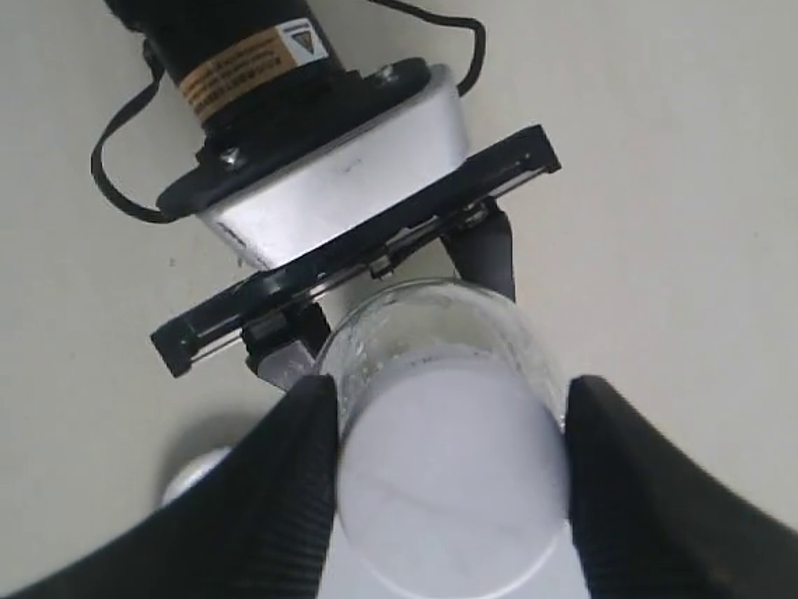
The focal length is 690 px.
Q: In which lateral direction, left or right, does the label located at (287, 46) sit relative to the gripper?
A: left
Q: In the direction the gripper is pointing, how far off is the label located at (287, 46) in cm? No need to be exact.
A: ~14 cm
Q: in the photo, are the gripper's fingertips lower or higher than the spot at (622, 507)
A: higher
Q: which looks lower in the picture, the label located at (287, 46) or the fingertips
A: the fingertips
